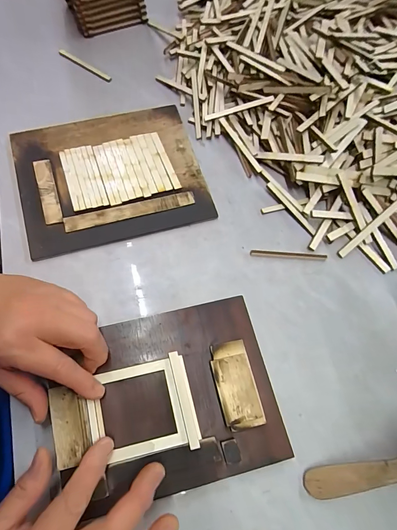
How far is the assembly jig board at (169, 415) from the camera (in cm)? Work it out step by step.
Opposite edges: (51, 490), (282, 419)
Actual span ≈ 21.0 cm
Apparent span = √((282 - 51)² + (490 - 419)²) = 242 px
Focal length ≈ 300 px
Depth = focal length × actual span / apparent span = 300 × 21.0 / 242 = 26.0 cm
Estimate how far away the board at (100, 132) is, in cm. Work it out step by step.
Opposite edges: (19, 198), (199, 165)
Actual span ≈ 20.0 cm
Apparent span = √((199 - 19)² + (198 - 165)²) = 183 px
Depth = focal length × actual span / apparent span = 300 × 20.0 / 183 = 32.8 cm
